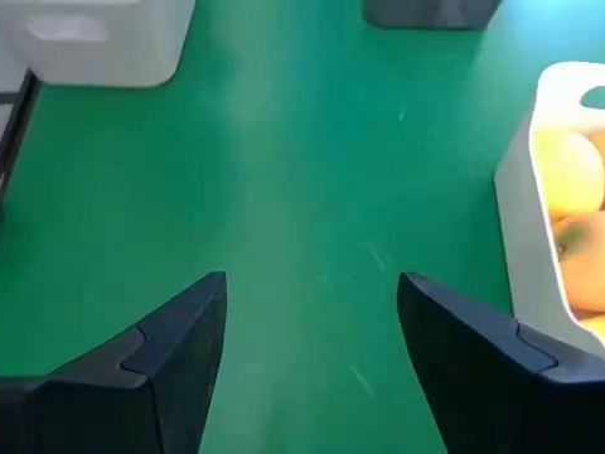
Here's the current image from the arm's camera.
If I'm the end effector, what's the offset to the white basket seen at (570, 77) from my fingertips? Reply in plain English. 165 mm right, 55 mm up and 172 mm forward in the hand's frame.
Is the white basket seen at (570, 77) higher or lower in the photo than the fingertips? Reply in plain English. The white basket seen at (570, 77) is higher in the photo.
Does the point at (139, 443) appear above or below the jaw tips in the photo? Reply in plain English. In the photo, the point at (139, 443) is below the jaw tips.
